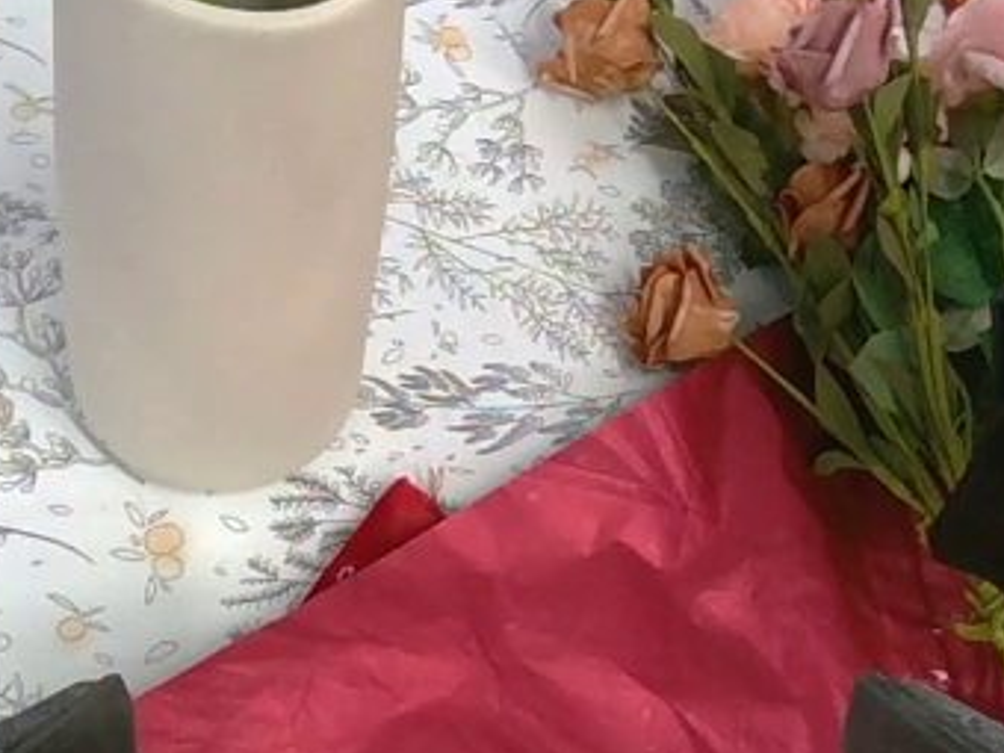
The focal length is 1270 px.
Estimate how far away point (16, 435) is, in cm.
43.0
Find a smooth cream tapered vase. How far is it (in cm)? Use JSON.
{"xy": [225, 98], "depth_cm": 26.3}
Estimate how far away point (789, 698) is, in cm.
45.7
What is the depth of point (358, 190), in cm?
31.4
